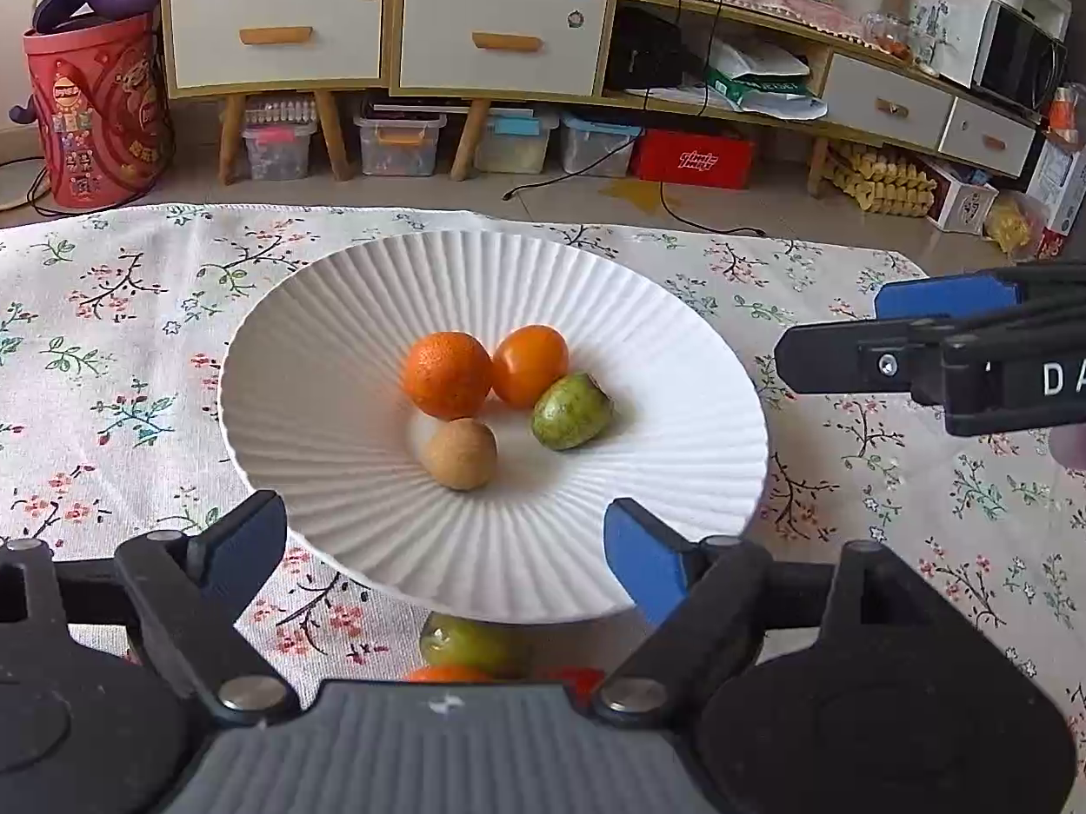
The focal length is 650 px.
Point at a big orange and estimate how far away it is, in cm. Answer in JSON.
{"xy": [448, 371], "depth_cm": 25.5}
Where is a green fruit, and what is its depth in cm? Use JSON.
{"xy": [574, 411], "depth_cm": 25.1}
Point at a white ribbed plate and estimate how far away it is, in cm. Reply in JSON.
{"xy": [323, 426], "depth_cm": 24.2}
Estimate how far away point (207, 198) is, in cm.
112.4
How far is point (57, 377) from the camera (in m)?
0.27
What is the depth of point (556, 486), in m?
0.25
